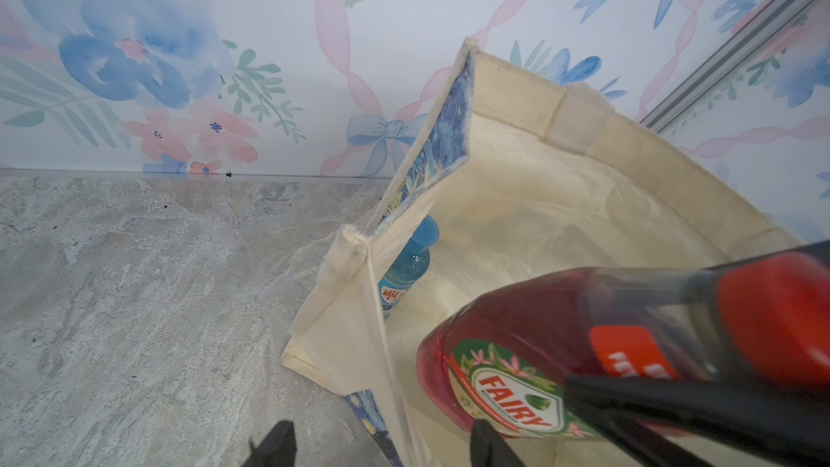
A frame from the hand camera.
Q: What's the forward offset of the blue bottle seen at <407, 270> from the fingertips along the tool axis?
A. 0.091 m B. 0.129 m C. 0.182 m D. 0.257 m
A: C.
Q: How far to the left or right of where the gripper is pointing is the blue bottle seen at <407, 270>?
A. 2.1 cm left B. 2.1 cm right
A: B.
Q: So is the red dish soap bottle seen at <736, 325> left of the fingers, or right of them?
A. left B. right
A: B.
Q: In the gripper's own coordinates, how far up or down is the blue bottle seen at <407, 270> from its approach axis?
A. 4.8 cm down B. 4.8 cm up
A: A.
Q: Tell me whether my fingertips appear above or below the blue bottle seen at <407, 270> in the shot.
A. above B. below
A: B.
